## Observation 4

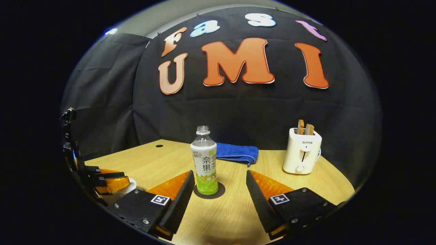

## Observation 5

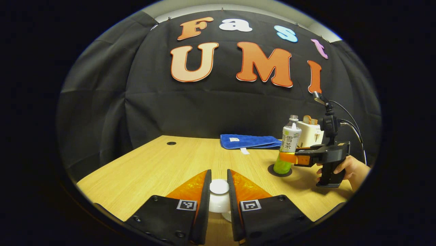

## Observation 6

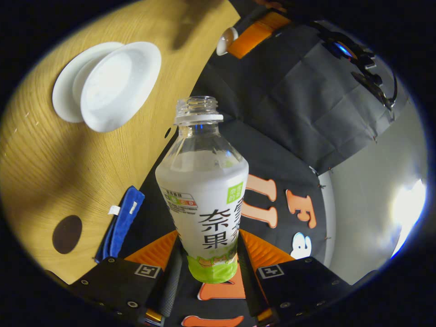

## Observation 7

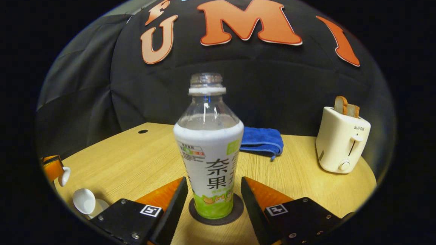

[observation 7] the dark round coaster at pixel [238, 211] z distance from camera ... 0.13 meters
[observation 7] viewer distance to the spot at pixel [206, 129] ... 0.08 meters
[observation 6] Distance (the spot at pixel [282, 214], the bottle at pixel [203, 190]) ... 0.74 meters
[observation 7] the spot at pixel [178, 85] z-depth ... 0.44 meters
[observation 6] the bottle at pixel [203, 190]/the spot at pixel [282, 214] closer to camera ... The bottle at pixel [203, 190]
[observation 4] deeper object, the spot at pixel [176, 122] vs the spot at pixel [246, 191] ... The spot at pixel [176, 122]
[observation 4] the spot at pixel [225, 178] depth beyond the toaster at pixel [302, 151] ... 0.06 meters
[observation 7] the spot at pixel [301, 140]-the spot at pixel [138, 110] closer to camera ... The spot at pixel [301, 140]
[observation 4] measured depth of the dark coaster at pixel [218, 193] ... 0.24 meters
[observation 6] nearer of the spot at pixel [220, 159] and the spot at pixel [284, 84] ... The spot at pixel [220, 159]
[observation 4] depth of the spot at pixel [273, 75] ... 0.38 meters
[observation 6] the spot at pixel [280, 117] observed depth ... 0.87 meters
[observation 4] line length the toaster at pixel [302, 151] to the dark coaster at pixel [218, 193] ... 0.27 meters
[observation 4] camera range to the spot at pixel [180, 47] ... 0.51 meters
